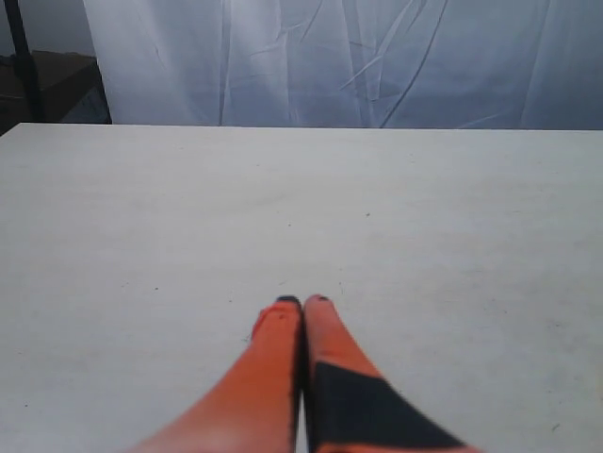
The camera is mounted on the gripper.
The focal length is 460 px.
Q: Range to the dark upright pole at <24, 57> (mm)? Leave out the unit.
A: 749
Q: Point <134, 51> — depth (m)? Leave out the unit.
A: 0.752
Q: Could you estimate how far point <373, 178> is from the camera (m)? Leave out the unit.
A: 0.557
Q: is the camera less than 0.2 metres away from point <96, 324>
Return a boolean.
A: False
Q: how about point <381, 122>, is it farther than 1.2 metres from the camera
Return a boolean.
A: False
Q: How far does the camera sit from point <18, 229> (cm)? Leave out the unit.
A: 46.6
